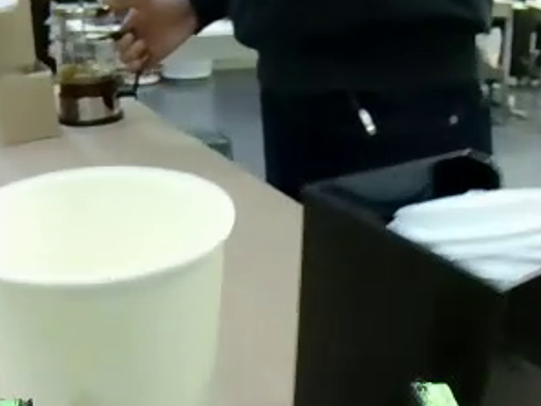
Given the spot at <448, 368> and the cup @ <95, 372>, the farther one from the lens is the spot at <448, 368>.
The vector from the cup @ <95, 372> to the spot at <448, 368> has a length of thirteen centimetres.
The distance between the lens and the spot at <510, 214> is twenty-nine centimetres.
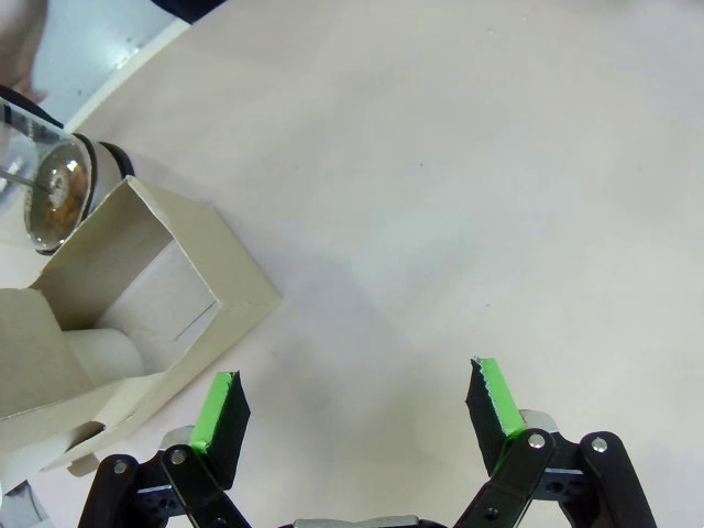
The vector from the brown cardboard carrier @ <144, 297> to the pale table @ <440, 165> has a length of twenty-three centimetres.
The distance between the lens and the brown cardboard carrier @ <144, 297> is twenty-six centimetres.
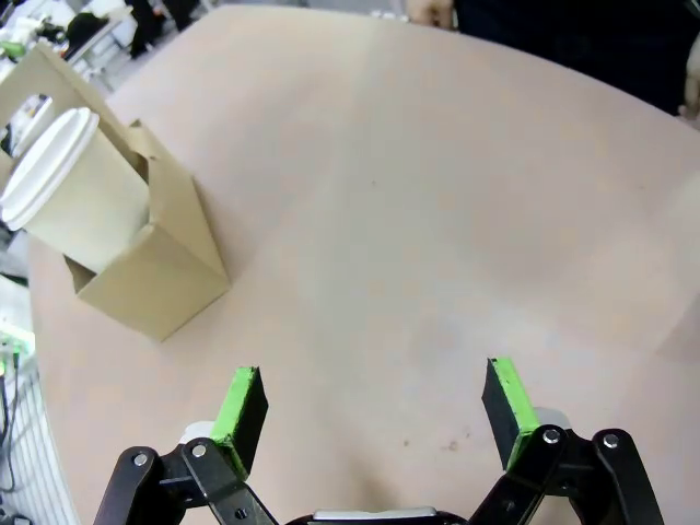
The vector from the spot at <490, 221> to the carrier @ <154, 275> has a length of twenty-three centimetres.
The distance between the lens and the carrier @ <154, 275> is twenty-six centimetres.
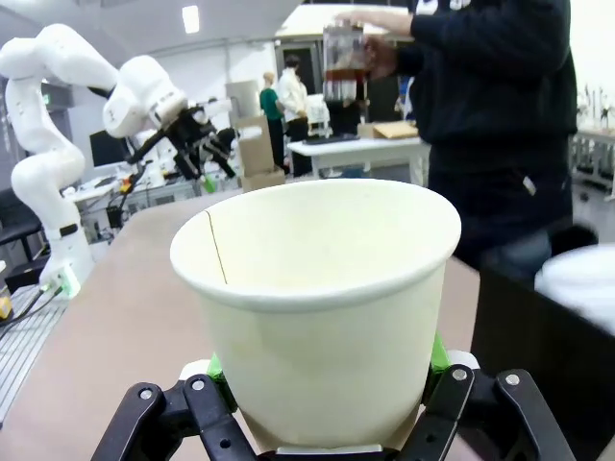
The vector from the spot at <129, 354> to the spot at <379, 127> has a length of one hundred ninety-three centimetres.
The distance between the lens and the spot at <217, 17> is four hundred twelve centimetres.
